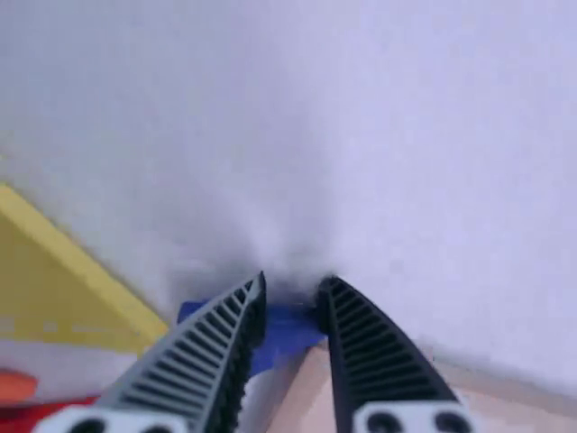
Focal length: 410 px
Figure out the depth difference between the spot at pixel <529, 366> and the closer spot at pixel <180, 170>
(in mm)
around 32 mm

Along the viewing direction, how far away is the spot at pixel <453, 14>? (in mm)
around 96 mm

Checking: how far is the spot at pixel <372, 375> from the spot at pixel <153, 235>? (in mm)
around 74 mm

